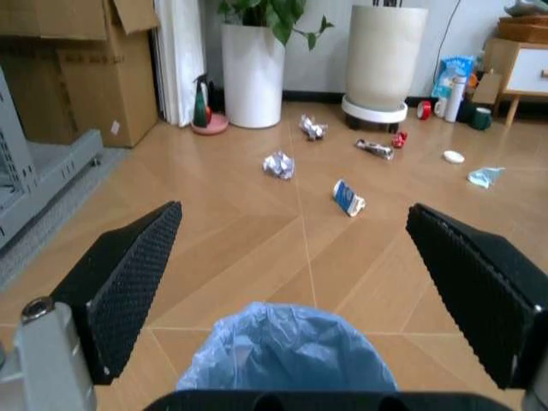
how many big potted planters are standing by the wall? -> there are two big planters by the wall.
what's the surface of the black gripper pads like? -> textured with small bumps
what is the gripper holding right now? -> nothing, it's open and empty
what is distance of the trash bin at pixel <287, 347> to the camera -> ~37cm
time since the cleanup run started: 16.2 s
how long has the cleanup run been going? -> the cleanup run has been going for 16.2 seconds.
